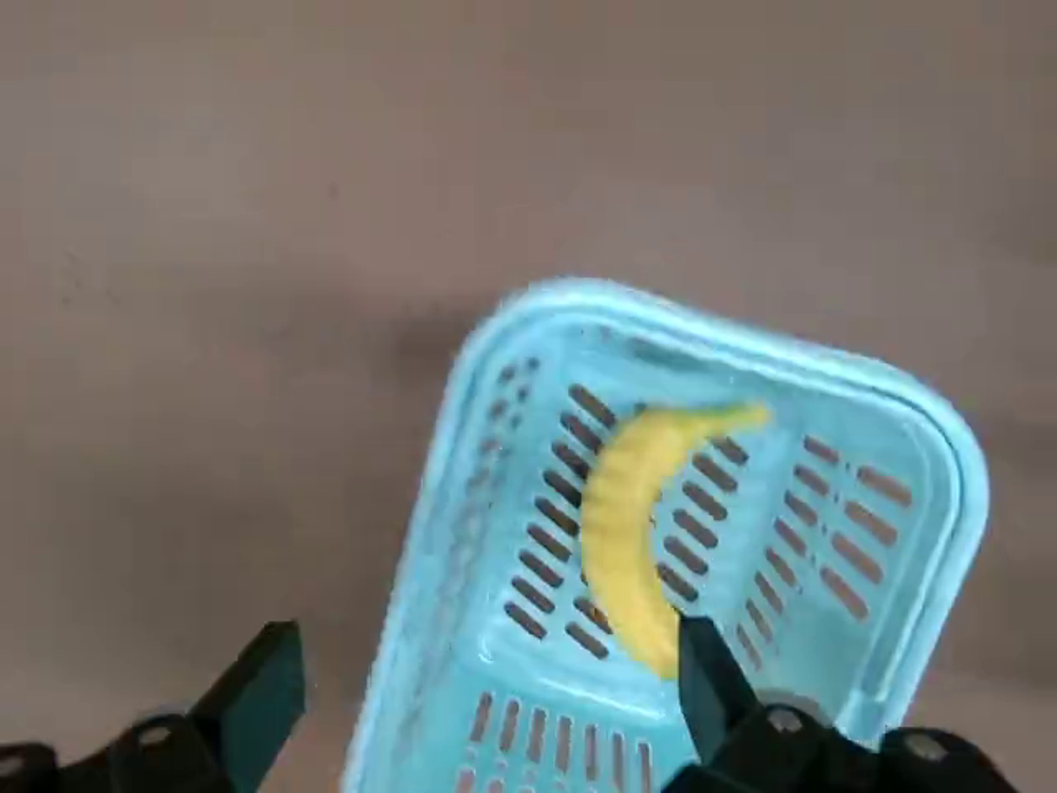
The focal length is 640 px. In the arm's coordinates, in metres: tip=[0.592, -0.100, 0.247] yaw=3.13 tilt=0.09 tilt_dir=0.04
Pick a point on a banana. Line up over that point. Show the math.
Banana: at (648, 450)
Going straight down, the gripper lands at: (554, 444)
Error right in the image ≈ 0.053 m
Error up in the image ≈ 0.003 m
Image right, in the arm's axes = (cos(yaw), sin(yaw)) = (cos(3.13), sin(3.13)) = (-1.000, 0.012)
Image up, in the arm's axes = (-sin(yaw), cos(yaw)) = (-0.012, -1.000)
Move = error right × image right + error up × image up = 0.053 × (-1.000, 0.012) + 0.003 × (-0.012, -1.000) = (-0.053, -0.002) m
Target = tip + move = (0.592, -0.100) + (-0.053, -0.002) = (0.539, -0.102) m
Length of the move = √((-0.053)² + (-0.002)²) = 0.053 m
Lined up before moving (within 0.02 m)? 0.053 ≥ 0.02, so no
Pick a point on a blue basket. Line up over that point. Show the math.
Blue basket: at (820, 532)
Going straight down, the gripper lands at: (554, 444)
Error right in the image ≈ 0.129 m
Error up in the image ≈ -0.026 m
Image right, in the arm's axes = (cos(yaw), sin(yaw)) = (cos(3.13), sin(3.13)) = (-1.000, 0.012)
Image up, in the arm's axes = (-sin(yaw), cos(yaw)) = (-0.012, -1.000)
Move = error right × image right + error up × image up = 0.129 × (-1.000, 0.012) + (-0.026) × (-0.012, -1.000) = (-0.129, 0.028) m
Target = tip + move = (0.592, -0.100) + (-0.129, 0.028) = (0.463, -0.072) m
Length of the move = √((-0.129)² + 0.028²) = 0.132 m
Lined up before moving (within 0.02 m)? 0.132 ≥ 0.02, so no
